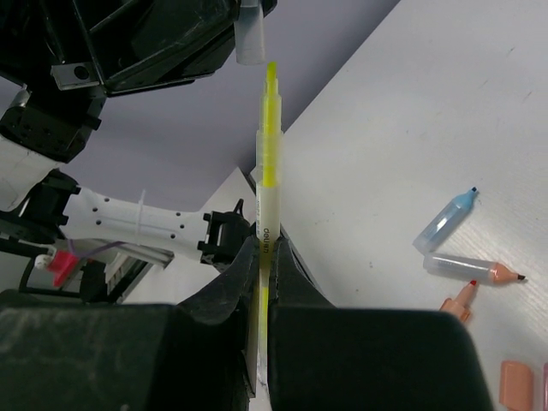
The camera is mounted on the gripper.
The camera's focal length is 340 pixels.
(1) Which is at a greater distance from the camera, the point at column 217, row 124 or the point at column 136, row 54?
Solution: The point at column 217, row 124 is further.
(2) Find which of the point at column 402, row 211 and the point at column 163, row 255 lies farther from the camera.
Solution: The point at column 163, row 255 is the farther one.
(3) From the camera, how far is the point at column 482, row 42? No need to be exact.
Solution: The point at column 482, row 42 sits about 506 millimetres away.
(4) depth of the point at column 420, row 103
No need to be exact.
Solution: I'd estimate 536 millimetres.
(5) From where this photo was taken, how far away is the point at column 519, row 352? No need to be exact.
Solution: It's roughly 324 millimetres from the lens.
